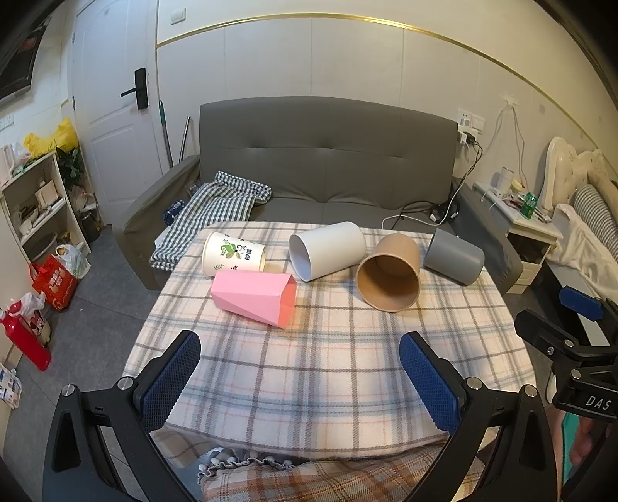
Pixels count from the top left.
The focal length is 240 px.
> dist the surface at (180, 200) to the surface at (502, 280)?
120.3 cm
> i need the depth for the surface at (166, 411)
6.6 cm
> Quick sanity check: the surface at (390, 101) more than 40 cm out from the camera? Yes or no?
yes
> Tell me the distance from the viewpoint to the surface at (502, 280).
54.3 cm
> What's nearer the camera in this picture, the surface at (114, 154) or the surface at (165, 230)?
the surface at (165, 230)
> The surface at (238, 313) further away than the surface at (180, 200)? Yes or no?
no
